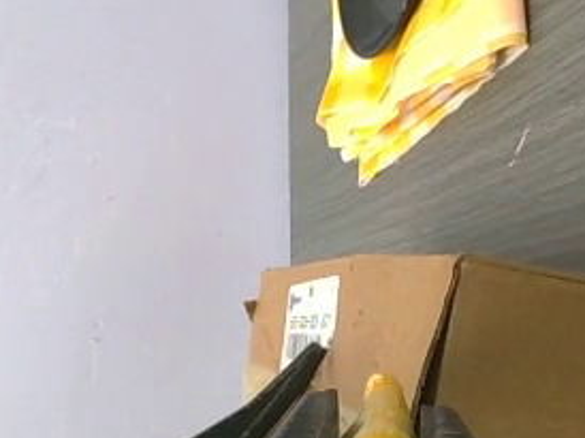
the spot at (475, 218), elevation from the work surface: 0.0 cm
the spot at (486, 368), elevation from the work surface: 8.3 cm
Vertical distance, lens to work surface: 18.0 cm
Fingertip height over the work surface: 12.9 cm
